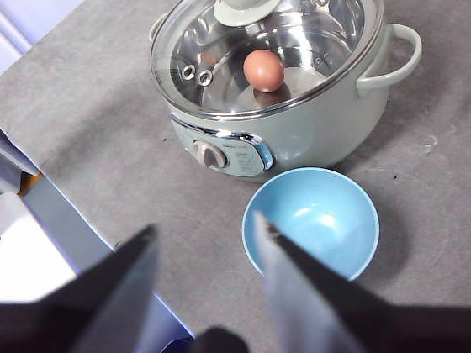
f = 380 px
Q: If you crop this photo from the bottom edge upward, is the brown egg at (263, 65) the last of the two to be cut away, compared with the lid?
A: no
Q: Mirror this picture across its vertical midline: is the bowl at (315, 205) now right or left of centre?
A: left
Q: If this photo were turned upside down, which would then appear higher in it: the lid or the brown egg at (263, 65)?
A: the brown egg
